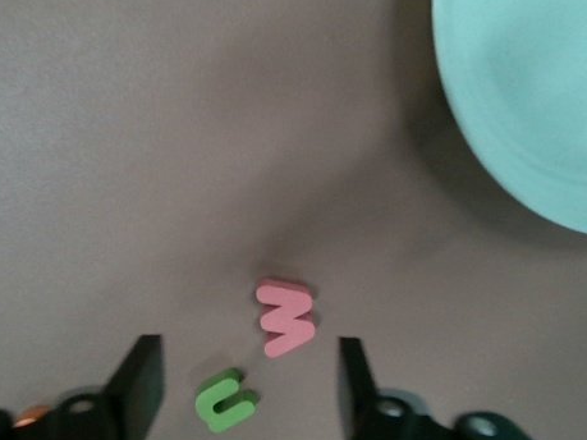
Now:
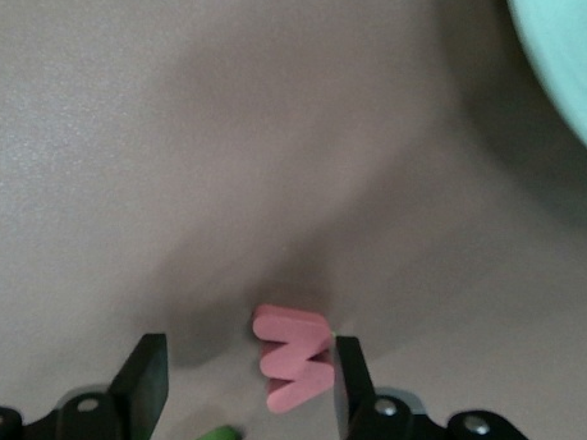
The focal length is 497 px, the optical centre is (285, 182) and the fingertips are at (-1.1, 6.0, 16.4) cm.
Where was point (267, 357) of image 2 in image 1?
[265, 316]
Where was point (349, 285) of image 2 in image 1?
[327, 265]
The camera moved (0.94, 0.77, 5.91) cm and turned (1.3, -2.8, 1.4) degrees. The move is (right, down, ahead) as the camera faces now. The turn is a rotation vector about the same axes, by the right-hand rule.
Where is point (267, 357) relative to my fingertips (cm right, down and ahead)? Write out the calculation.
Same point in image 1: (265, 316)
Lens distortion: small
With the camera's turn undone = (265, 316) rotated by (-1.3, 2.8, -1.4) degrees = (293, 328)
Disparity in y = 328 - 357 = -29 px
Pixels from centre = 328 - 182 = 146 px
Depth = (focal length × move down - pixels from centre × move ahead) / disparity = (497 × 0.77 - 146 × 5.91) / (-29) = (382.69 - 862.86) / (-29) = -480.17 / (-29) = 16.6 cm
Right of the camera = (x - centre x) × depth / focal length = (267 - 285) × 16.6 / 497 = -0.6 cm
Down from the camera = (y - centre y) × depth / focal length = (357 - 182) × 16.6 / 497 = 5.8 cm
From the fingertips = (right, down, depth) - fingertips = (-0.6, 5.8, 16.6) - (-1.1, 6.0, 16.4) = (0.5, -0.2, 0.2) cm
Would the fingertips close on that exact spot? yes
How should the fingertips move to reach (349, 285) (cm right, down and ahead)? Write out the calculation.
Same point in image 1: (327, 265)
Lens distortion: small
With the camera's turn undone = (327, 265) rotated by (-1.3, 2.8, -1.4) degrees = (354, 276)
Disparity in y = 276 - 285 = -9 px, too small to triangulate
Depth by eye ≈ 16.3 cm
Right of the camera = (x - centre x) × depth / focal length = (349 - 285) × 16.3 / 497 = 2.1 cm
Down from the camera = (y - centre y) × depth / focal length = (285 - 182) × 16.3 / 497 = 3.4 cm
From the fingertips = (right, down, depth) - fingertips = (2.1, 3.4, 16.3) - (-1.1, 6.0, 16.4) = (3.2, -2.6, -0.1) cm
Would the fingertips close on that exact spot? no
